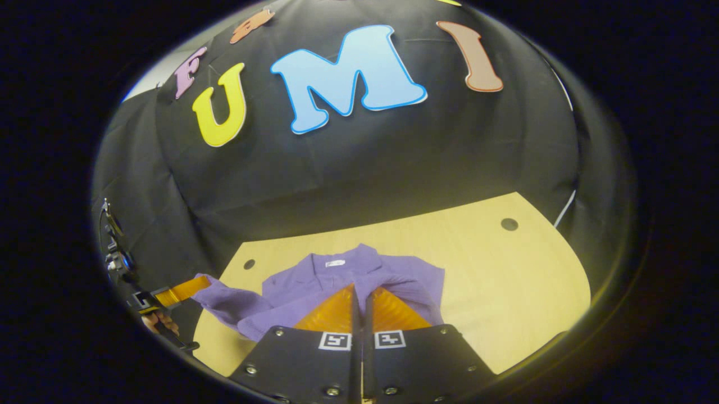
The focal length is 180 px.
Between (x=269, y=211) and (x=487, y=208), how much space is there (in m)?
0.705

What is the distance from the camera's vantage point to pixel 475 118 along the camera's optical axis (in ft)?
1.116

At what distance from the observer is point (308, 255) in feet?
1.518

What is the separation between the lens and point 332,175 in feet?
1.515

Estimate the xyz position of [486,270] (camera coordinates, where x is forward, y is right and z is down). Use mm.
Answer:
(296, 269, 154)

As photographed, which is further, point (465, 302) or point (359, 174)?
point (359, 174)

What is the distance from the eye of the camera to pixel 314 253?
479 millimetres

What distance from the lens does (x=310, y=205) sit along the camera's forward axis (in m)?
0.525

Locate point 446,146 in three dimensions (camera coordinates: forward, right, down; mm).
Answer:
(398, 217, -172)

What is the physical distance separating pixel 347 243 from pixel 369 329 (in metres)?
0.434

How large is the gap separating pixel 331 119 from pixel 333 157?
10.9cm

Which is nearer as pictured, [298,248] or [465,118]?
[465,118]

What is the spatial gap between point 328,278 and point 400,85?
0.526 meters

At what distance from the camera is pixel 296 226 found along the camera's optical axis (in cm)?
58.7

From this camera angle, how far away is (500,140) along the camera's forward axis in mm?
366

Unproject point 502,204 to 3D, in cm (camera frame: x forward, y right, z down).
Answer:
(44.7, 45.0, -0.8)

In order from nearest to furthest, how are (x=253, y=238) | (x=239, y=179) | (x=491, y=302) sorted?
1. (x=491, y=302)
2. (x=239, y=179)
3. (x=253, y=238)

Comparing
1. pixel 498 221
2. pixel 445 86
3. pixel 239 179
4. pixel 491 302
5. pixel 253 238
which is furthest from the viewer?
pixel 253 238

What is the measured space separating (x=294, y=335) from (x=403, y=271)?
330mm

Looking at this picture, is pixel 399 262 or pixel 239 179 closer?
pixel 399 262

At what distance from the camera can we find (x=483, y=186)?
0.464 metres

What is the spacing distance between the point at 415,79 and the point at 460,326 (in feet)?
1.862

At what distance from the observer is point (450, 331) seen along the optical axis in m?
0.059
